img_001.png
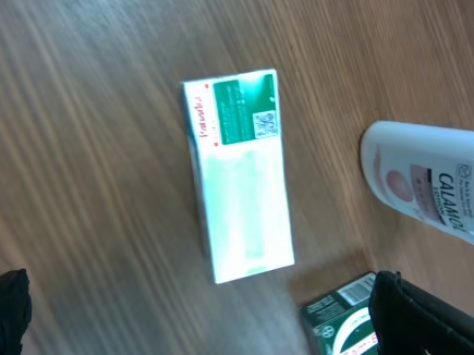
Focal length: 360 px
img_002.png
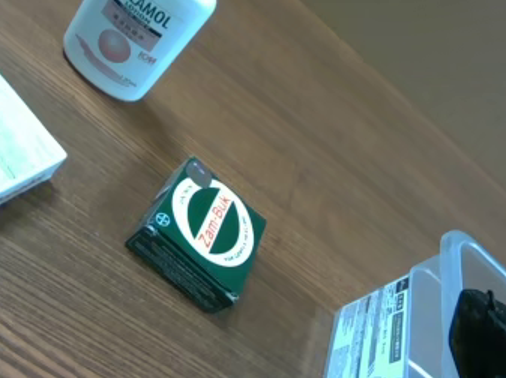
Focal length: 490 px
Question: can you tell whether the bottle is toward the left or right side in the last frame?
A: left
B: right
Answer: A

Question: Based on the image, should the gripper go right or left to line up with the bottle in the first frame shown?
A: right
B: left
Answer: A

